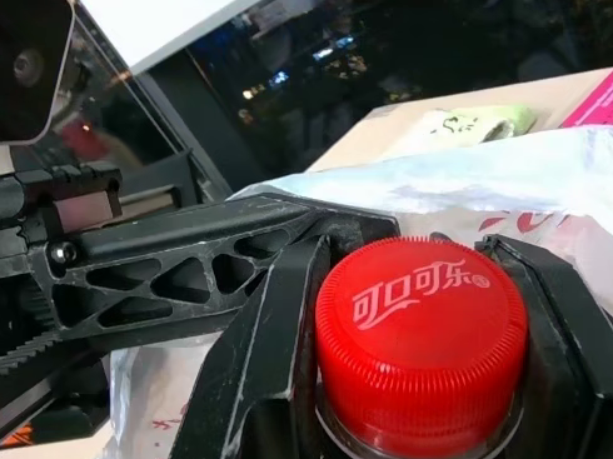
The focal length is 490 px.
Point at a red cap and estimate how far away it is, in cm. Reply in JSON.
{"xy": [422, 345], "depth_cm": 6.3}
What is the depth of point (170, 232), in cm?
9.8
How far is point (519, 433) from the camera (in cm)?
6.8
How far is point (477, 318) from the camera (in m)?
0.066
